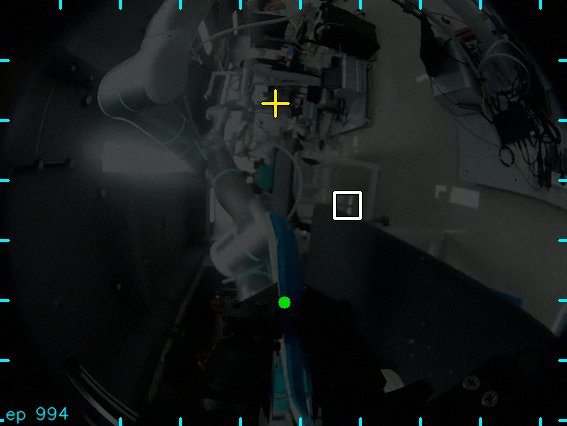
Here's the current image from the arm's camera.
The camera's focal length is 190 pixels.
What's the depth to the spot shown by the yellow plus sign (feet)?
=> approx. 10.2 ft
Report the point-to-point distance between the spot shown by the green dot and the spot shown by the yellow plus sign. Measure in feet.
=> approx. 12.3 ft
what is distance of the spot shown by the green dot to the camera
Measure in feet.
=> approx. 0.3 ft
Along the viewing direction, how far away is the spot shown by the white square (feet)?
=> approx. 6.1 ft
